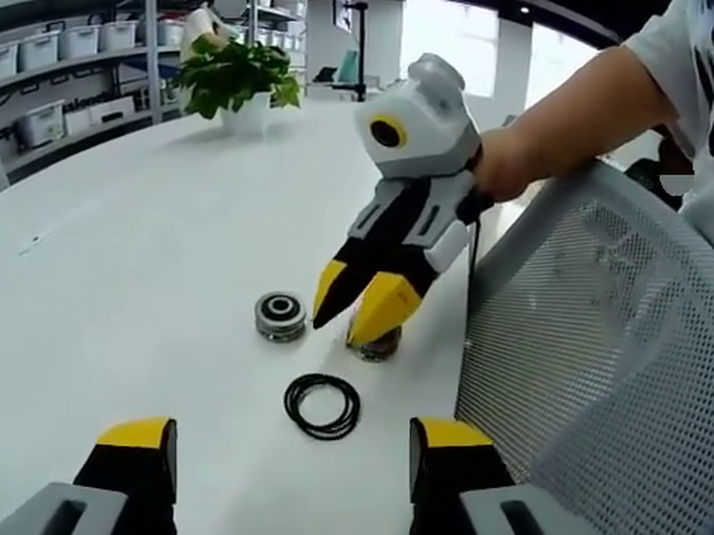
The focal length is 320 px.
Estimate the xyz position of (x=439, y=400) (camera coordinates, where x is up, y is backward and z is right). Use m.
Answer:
(-0.096, -0.217, 0.063)

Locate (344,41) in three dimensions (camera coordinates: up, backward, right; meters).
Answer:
(3.593, -4.166, -0.062)

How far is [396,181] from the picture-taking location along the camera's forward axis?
0.807 ft

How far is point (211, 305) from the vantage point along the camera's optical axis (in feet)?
0.862

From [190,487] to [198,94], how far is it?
2.862ft

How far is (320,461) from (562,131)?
0.324 m

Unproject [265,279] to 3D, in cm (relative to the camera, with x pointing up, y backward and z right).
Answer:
(-1.2, -30.3, -8.9)

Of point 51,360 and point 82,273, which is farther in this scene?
point 82,273

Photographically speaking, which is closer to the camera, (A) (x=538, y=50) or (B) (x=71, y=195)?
(B) (x=71, y=195)

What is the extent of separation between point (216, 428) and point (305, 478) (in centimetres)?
6.6

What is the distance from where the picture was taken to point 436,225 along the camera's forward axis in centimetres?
19.3

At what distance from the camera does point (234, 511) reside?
131 mm

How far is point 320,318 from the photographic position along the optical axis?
8.56 inches

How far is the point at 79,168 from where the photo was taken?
1.948ft

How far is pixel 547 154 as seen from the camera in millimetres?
238

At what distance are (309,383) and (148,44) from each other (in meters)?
2.599

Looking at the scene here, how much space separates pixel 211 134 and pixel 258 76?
24.2cm

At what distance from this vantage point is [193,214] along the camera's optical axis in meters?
0.400

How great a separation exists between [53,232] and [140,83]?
2682mm

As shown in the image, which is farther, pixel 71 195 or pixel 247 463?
pixel 71 195

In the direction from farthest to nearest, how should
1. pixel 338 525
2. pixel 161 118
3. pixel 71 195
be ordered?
pixel 161 118 → pixel 71 195 → pixel 338 525

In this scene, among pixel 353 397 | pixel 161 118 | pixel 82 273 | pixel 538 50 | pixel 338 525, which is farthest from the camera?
pixel 538 50

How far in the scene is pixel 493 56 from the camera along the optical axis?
156.33 inches
